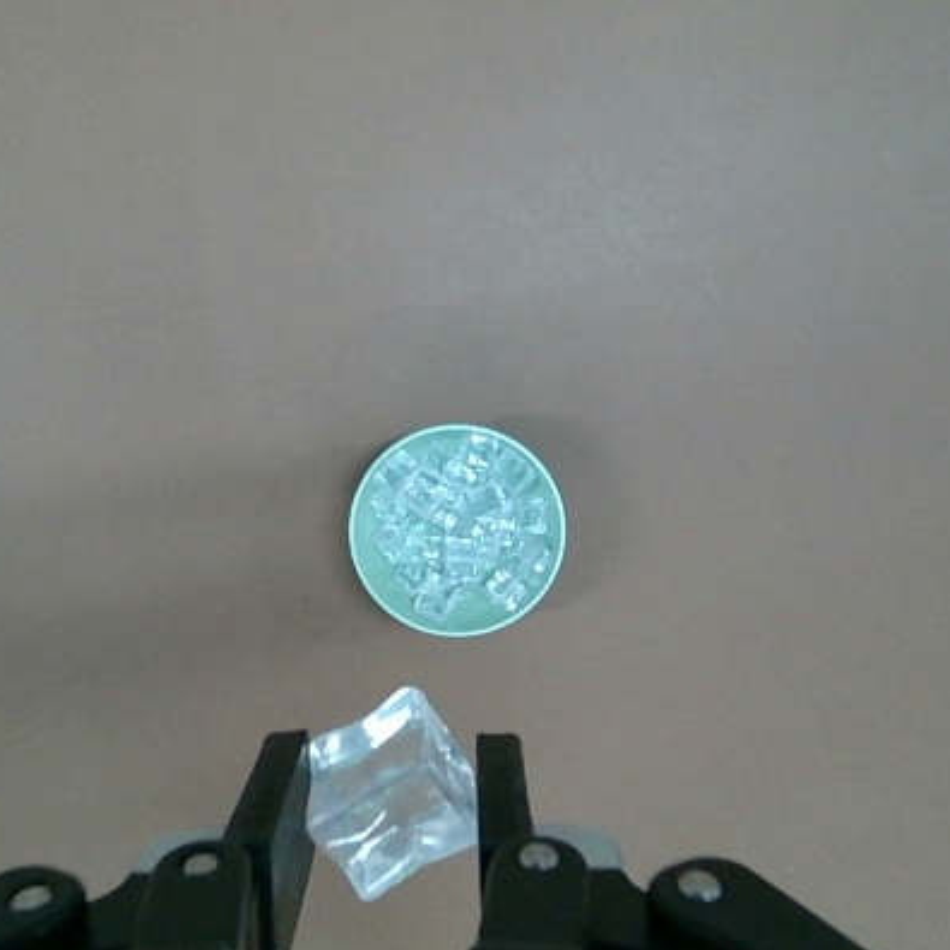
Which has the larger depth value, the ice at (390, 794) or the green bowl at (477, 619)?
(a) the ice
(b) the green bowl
(b)
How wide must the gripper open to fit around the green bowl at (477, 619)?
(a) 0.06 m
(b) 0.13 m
(b)
